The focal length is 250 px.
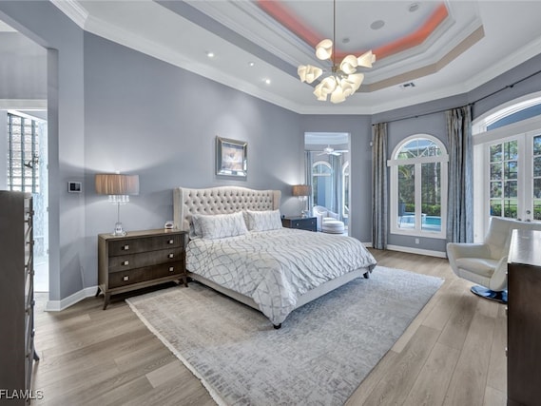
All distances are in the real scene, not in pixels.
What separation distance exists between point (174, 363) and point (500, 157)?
5.39m

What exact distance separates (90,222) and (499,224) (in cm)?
530

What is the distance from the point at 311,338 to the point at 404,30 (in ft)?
14.7

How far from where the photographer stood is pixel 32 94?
3834 mm

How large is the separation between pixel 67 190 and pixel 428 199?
6.08m

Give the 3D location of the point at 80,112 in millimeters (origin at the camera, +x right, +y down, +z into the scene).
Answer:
(-2203, -1051, 3012)

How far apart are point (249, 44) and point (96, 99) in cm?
219

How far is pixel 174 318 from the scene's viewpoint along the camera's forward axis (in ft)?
8.51

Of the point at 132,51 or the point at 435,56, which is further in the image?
the point at 435,56

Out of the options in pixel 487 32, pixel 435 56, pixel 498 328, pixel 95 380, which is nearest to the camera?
pixel 95 380

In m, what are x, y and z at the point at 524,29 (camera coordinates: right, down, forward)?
(3.17, -2.15, 2.96)

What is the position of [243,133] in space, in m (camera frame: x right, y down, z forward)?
(-0.50, -1.33, 4.83)

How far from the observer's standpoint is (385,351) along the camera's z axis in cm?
198

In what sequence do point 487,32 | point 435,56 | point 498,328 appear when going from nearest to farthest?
point 498,328, point 487,32, point 435,56

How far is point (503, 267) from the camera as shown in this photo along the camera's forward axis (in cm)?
256

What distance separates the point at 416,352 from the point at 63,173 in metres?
3.89

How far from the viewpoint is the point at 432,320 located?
2447mm

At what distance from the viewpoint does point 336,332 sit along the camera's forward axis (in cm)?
227

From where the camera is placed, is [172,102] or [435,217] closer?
[172,102]

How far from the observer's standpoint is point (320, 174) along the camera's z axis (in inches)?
379

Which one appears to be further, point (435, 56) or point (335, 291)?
point (435, 56)

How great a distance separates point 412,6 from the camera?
317cm

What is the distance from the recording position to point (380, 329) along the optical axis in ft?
7.54
